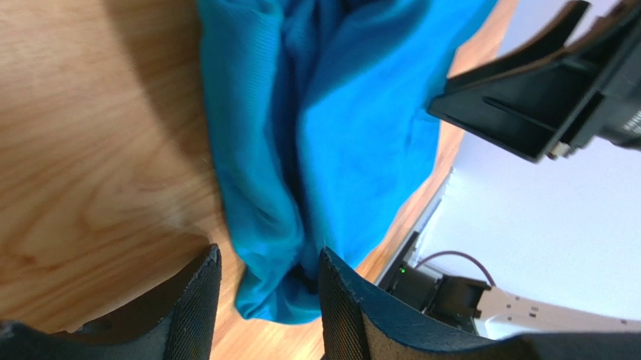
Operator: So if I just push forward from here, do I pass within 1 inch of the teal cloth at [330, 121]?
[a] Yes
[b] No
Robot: b
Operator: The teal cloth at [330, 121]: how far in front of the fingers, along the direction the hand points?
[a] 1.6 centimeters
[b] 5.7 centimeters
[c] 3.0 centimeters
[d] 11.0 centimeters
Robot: c
